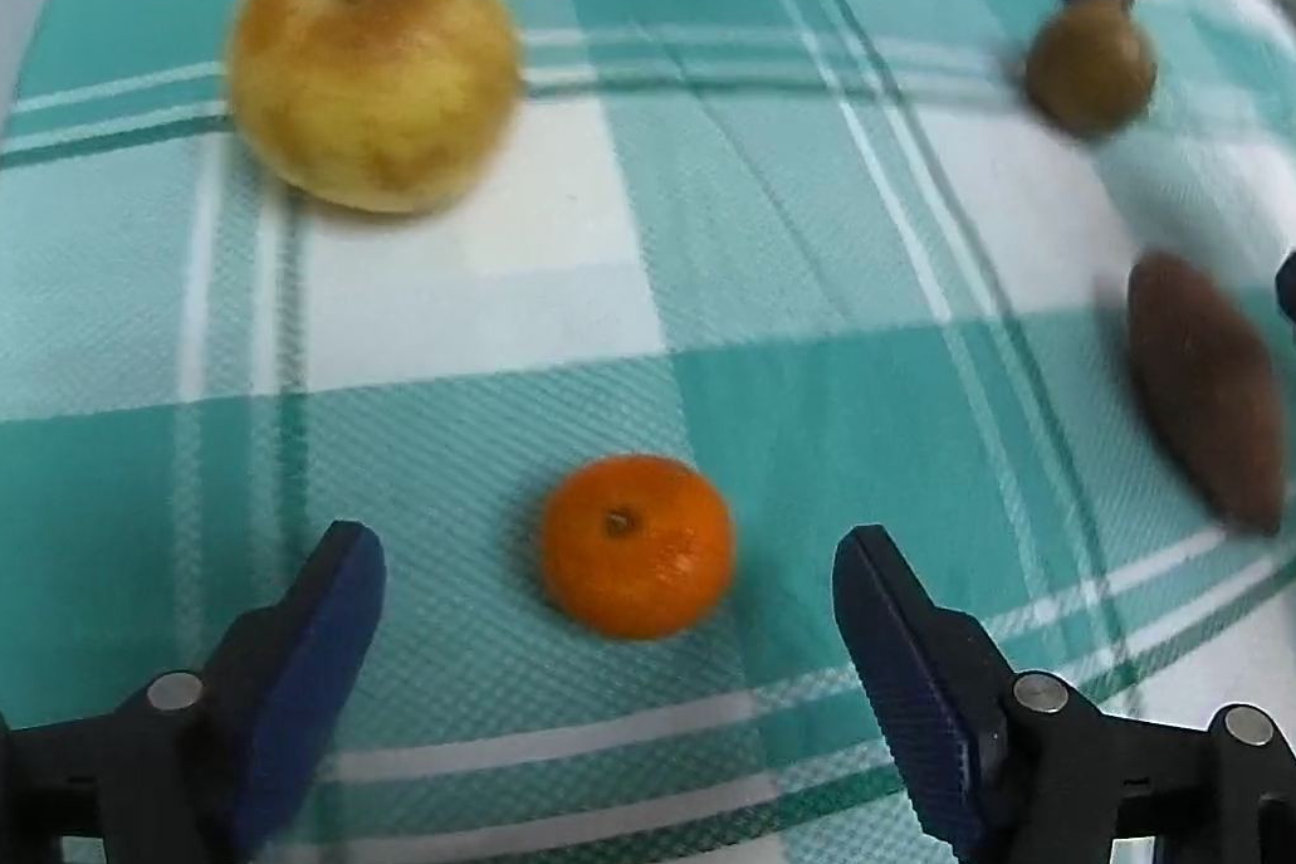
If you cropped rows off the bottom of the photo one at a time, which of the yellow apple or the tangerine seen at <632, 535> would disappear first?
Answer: the tangerine
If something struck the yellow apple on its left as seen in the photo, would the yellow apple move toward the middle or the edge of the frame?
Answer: the middle
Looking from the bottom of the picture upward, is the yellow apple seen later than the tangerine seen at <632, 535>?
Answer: yes
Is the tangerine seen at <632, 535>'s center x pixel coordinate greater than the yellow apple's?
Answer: yes
